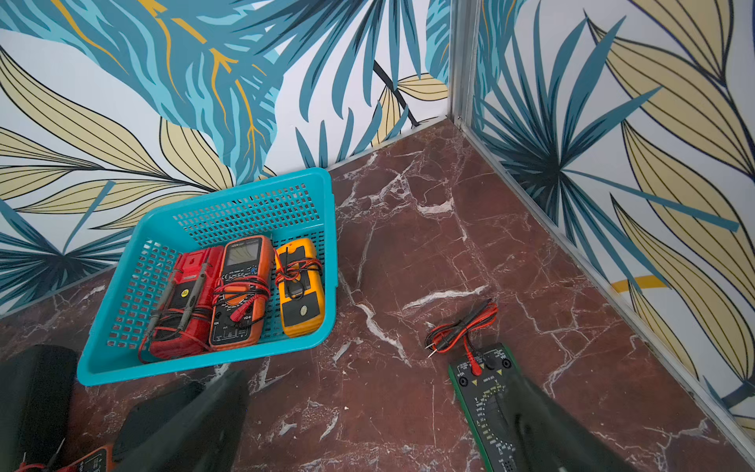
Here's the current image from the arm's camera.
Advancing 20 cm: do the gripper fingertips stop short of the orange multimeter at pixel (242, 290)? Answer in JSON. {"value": true}
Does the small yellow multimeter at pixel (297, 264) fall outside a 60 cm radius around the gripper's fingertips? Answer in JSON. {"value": false}
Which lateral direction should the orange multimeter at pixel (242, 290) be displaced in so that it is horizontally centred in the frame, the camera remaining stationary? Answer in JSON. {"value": "right"}
